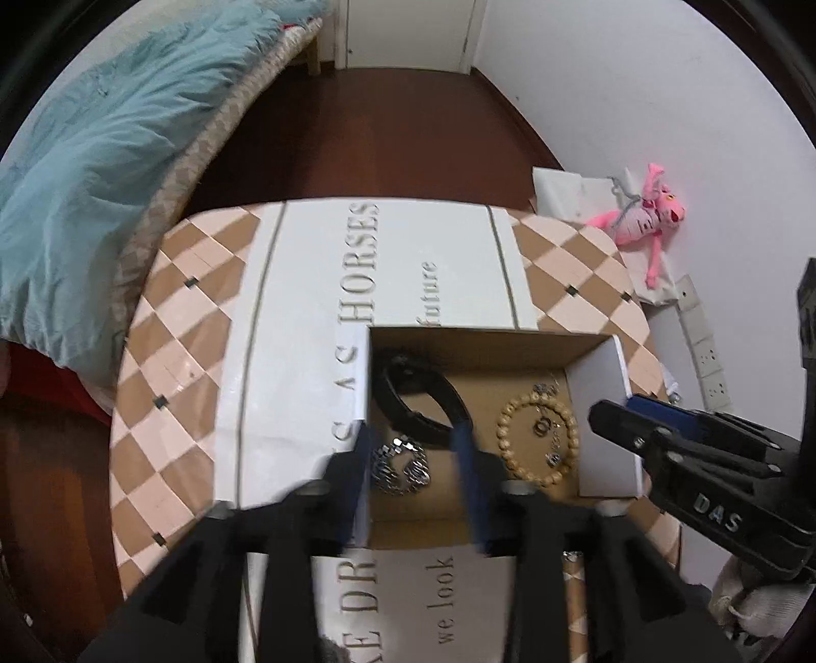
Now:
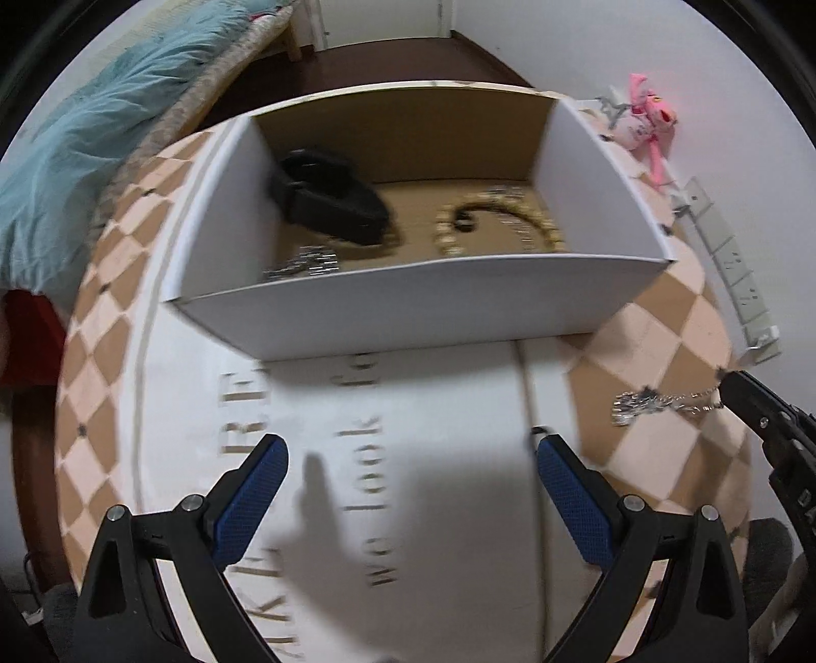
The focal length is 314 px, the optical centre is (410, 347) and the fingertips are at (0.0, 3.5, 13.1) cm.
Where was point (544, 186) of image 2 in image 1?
[576, 385]
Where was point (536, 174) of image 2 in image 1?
[572, 371]
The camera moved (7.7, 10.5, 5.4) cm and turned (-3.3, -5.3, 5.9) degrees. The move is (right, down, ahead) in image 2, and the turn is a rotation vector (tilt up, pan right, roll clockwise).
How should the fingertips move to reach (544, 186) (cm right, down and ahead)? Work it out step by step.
In image 1: (576, 385)
Lens distortion: too large to triangulate
Estimated depth: about 16.7 cm
Right of the camera: about 8.5 cm
Down from the camera: about -10.2 cm
Offset = (right, down, depth) - fingertips = (8.5, -10.2, 16.7) - (0.0, 3.5, 13.1) = (8.5, -13.7, 3.6) cm
Would the fingertips close on that exact spot? no
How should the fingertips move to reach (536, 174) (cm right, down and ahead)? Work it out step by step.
In image 1: (572, 371)
Lens distortion: too large to triangulate
Estimated depth: about 17.2 cm
Right of the camera: about 8.3 cm
Down from the camera: about -11.4 cm
Offset = (right, down, depth) - fingertips = (8.3, -11.4, 17.2) - (0.0, 3.5, 13.1) = (8.3, -14.9, 4.1) cm
Would the fingertips close on that exact spot? no
